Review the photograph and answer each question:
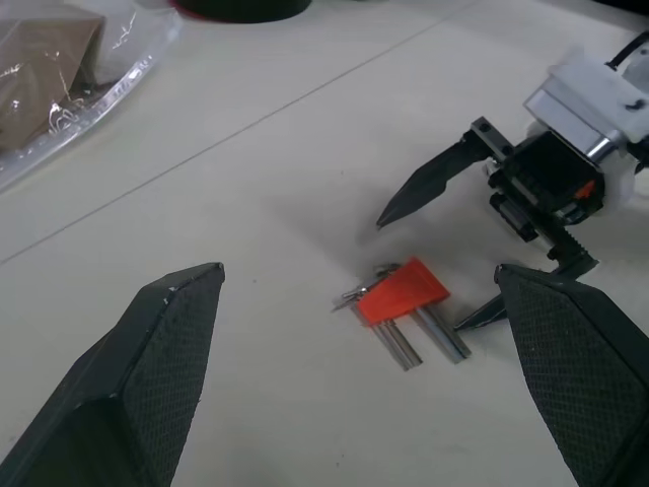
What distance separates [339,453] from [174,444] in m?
0.113

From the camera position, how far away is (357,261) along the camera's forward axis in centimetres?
23.9

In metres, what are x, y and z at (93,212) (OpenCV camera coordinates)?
(-0.146, -0.021, 0.252)

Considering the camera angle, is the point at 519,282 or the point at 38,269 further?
the point at 38,269

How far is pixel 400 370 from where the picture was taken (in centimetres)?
19.8

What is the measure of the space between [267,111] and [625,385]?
32.1cm

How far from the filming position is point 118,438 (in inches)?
2.24

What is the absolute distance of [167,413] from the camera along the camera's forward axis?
68 mm

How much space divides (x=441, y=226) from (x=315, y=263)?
88mm

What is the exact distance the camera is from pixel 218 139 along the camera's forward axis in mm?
307

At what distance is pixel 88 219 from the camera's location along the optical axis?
0.814ft

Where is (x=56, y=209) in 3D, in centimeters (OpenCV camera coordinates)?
(-17.0, -2.3, 25.2)

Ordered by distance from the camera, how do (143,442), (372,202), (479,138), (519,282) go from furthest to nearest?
(372,202), (479,138), (519,282), (143,442)

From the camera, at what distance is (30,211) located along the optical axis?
250 mm

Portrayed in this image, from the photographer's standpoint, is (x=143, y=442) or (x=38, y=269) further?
(x=38, y=269)

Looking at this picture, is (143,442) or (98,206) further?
(98,206)

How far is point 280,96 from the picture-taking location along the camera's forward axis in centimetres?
35.2

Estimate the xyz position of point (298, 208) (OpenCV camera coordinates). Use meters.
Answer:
(-0.016, -0.024, 0.264)

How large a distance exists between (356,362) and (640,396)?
14.9 centimetres

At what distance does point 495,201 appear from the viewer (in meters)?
0.241

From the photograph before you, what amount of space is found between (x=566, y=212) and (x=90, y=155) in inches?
12.13

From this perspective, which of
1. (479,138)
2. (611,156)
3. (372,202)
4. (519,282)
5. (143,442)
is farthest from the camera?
(372,202)

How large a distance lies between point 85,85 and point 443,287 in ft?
0.985
